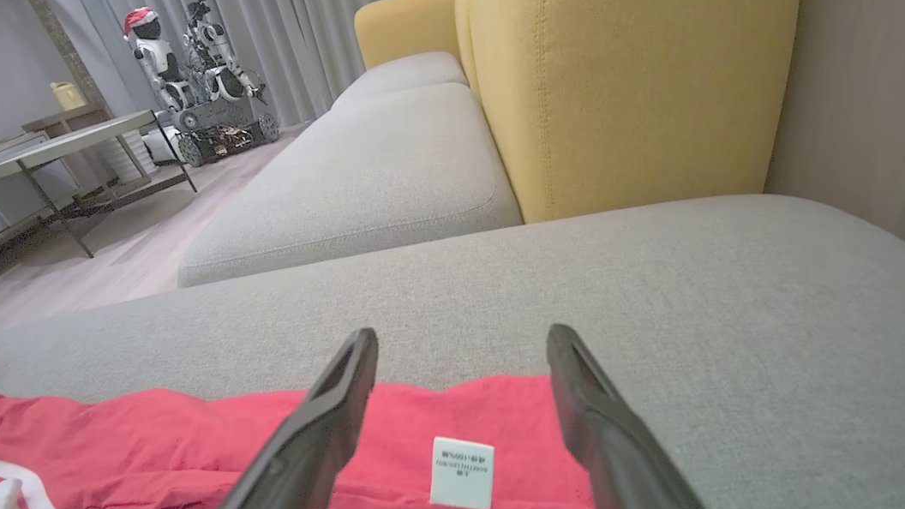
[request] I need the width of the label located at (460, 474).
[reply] 2.6 centimeters
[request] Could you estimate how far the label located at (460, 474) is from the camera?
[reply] 17.8 centimeters
